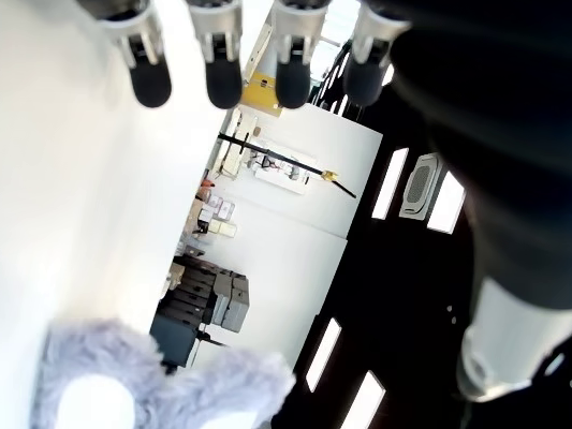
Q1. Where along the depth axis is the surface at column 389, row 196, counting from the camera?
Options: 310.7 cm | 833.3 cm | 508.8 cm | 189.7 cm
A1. 508.8 cm

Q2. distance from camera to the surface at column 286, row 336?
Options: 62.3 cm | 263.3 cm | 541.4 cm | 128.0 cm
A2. 541.4 cm

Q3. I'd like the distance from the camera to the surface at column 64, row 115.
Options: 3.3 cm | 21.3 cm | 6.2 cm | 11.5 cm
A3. 11.5 cm

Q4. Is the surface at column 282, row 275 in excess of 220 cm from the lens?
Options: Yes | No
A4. Yes

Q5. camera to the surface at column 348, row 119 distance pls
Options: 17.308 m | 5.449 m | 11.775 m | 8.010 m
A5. 5.449 m

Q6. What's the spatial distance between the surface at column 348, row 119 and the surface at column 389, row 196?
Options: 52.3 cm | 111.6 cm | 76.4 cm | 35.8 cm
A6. 111.6 cm

